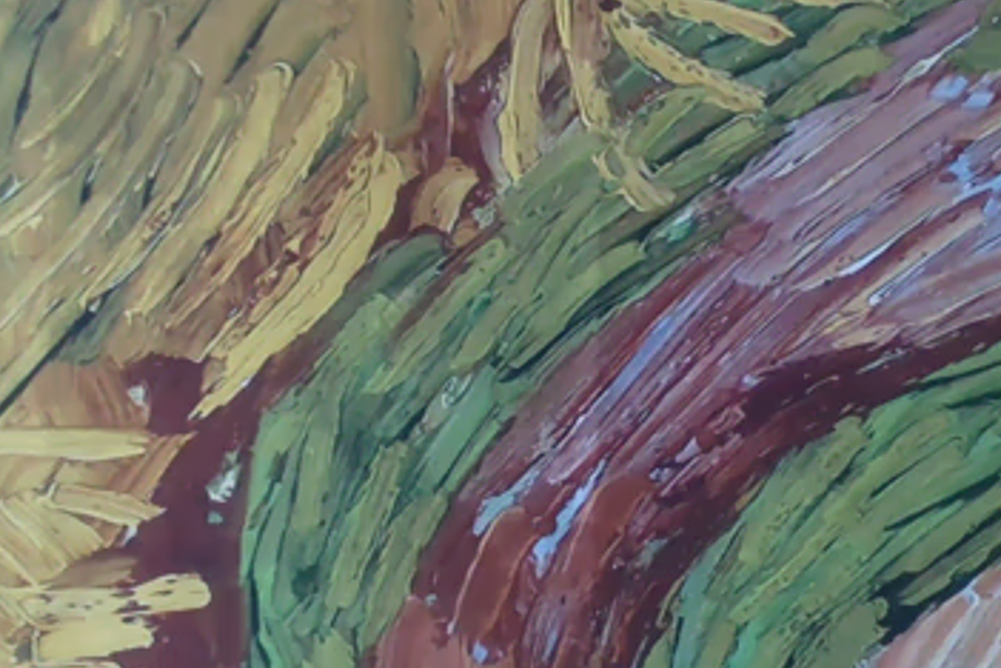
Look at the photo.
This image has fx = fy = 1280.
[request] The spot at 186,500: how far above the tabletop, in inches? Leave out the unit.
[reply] 0.0
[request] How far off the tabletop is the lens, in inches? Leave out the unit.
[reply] 16.6
